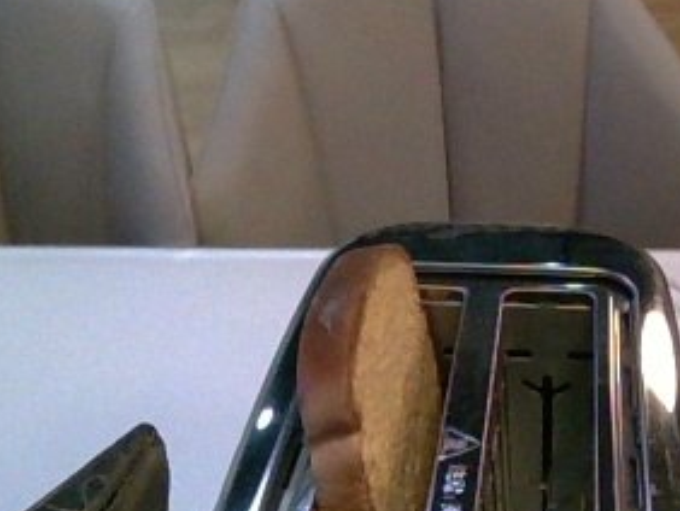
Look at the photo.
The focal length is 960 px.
**Question:** Camera distance of the spot at [524, 44]?
A. 35.0 inches B. 56.9 inches C. 13.2 inches D. 21.5 inches
**Answer:** A.

**Question:** Please tell me the depth of the chairs at [461, 71] as seen from the camera.
A. 21.9 inches B. 58.4 inches C. 35.7 inches
**Answer:** C.

**Question:** Is the spot at [374, 54] nearer to the point the photo was taken from than the spot at [379, 362]?
A. Yes B. No
**Answer:** B.

**Question:** From where this photo was taken, how far away is the spot at [575, 321]?
A. 14.9 inches B. 9.4 inches C. 6.0 inches
**Answer:** A.

**Question:** How far is the spot at [179, 138] from me, looking through this camera?
A. 17.4 inches B. 33.1 inches C. 63.0 inches D. 120.0 inches
**Answer:** B.

**Question:** dist the spot at [575, 321] to the chairs at [461, 71]?
A. 22.3 inches B. 41.2 inches
**Answer:** A.

**Question:** What's the z-distance of the spot at [309, 92] from the camera?
A. 19.3 inches B. 34.5 inches
**Answer:** B.

**Question:** how far apart the spot at [379, 362] and the spot at [18, 389]
A. 35.4 inches B. 16.5 inches
**Answer:** B.

